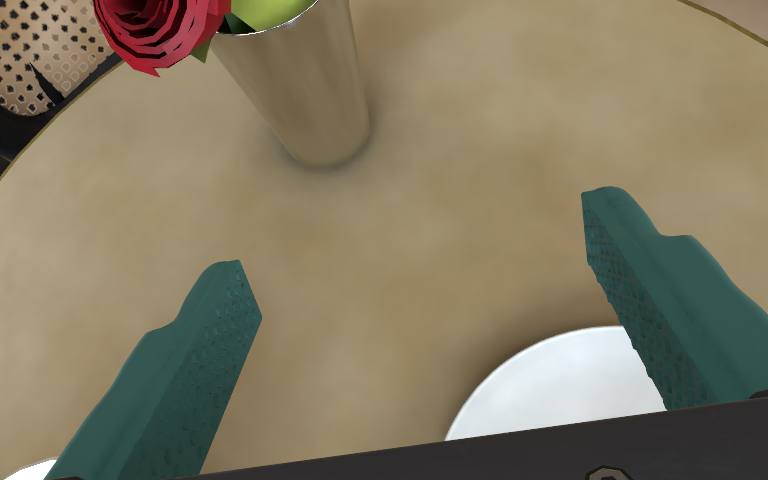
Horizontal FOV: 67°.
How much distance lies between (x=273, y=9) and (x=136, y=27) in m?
0.071

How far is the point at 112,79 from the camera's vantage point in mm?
470

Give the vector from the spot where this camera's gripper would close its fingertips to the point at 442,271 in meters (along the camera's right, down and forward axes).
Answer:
(0.029, 0.015, 0.205)

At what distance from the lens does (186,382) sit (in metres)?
0.115

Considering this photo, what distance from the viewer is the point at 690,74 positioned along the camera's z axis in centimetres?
38.5

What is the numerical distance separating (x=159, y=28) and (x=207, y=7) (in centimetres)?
3.9

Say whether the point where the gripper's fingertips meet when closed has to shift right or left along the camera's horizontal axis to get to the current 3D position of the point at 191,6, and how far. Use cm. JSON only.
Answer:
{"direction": "left", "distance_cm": 8.1}

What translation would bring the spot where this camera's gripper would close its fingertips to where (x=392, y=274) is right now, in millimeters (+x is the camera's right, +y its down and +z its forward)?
(-2, 17, 209)

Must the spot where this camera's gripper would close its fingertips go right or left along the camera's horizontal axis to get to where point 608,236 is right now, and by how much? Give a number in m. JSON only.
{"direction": "right", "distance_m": 0.040}

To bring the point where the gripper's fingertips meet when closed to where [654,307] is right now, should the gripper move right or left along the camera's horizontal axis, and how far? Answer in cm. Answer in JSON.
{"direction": "right", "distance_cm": 3.9}

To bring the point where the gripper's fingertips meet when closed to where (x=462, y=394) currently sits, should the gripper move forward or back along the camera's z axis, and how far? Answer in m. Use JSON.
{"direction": "forward", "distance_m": 0.173}

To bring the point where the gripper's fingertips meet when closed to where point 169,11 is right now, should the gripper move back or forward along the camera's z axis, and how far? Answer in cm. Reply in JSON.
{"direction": "forward", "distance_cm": 7.4}

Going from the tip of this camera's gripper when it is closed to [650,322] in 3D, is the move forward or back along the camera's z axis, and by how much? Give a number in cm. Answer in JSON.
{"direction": "back", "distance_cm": 5.1}

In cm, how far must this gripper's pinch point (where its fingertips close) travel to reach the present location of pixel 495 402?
18.2

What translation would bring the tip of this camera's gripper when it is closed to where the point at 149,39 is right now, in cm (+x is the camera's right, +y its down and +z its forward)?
(-10.0, -8.5, 7.7)

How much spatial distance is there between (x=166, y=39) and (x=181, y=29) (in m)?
0.021

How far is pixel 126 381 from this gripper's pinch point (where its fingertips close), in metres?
0.073

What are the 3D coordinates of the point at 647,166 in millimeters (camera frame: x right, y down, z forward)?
(166, -46, 363)

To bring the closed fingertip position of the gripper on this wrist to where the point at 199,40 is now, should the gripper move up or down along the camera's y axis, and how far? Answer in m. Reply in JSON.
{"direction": "up", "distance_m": 0.087}

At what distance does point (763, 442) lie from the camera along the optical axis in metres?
0.055
